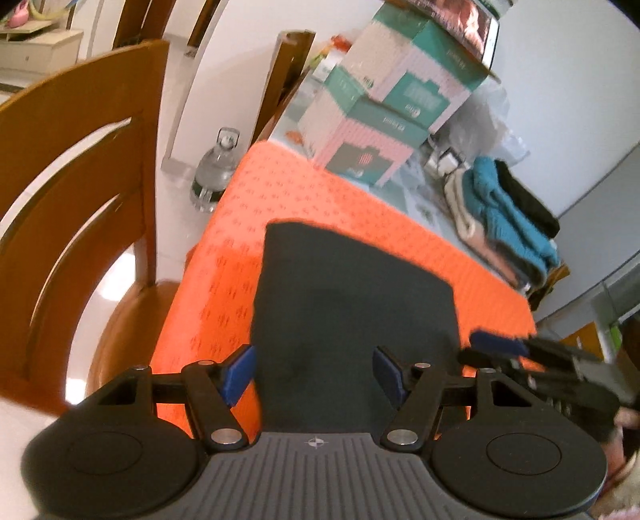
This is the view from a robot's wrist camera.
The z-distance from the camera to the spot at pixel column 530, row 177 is 113.7 cm.
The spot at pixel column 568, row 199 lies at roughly 117.3 cm from the camera.
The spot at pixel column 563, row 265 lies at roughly 96.2 cm from the camera.
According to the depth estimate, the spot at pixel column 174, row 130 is 115.1 cm from the camera.
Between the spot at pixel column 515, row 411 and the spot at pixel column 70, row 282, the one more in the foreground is the spot at pixel column 515, row 411.
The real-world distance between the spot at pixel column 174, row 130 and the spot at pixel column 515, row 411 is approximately 148.1 cm.
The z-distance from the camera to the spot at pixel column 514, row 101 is 86.8 cm.
